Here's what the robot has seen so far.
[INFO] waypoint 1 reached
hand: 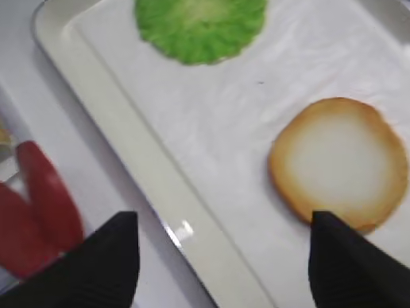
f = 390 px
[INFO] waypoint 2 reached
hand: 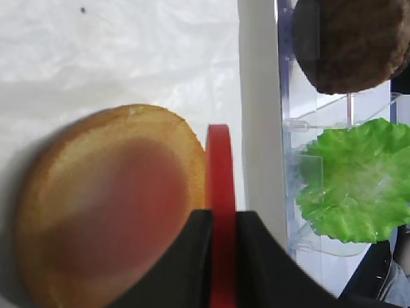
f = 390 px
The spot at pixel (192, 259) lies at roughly 8.8 cm from the camera.
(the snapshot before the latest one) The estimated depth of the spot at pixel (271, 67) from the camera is 31.6 cm.
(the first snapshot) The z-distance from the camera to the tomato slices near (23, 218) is 28.2 cm.
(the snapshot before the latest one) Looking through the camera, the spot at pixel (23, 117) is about 34.2 cm away.
